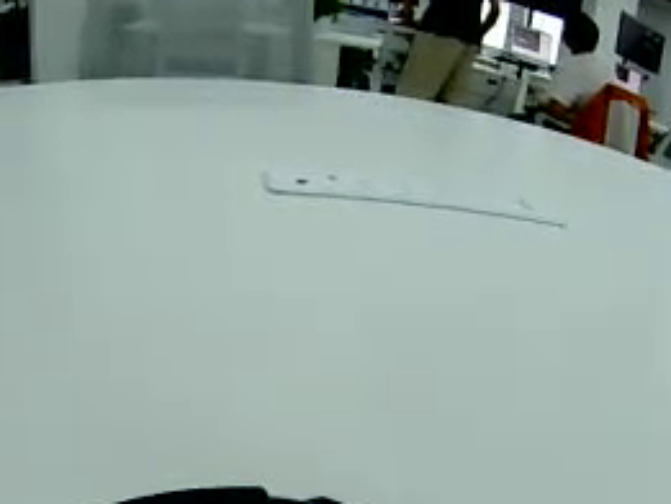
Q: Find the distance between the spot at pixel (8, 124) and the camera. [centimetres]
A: 56.5
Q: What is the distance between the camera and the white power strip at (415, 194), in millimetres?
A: 463
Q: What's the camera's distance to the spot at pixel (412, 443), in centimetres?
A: 20.6
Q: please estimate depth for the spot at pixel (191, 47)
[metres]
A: 1.007
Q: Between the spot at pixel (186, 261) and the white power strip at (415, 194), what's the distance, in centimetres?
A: 22.4
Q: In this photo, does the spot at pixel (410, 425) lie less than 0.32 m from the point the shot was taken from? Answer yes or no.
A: Yes.
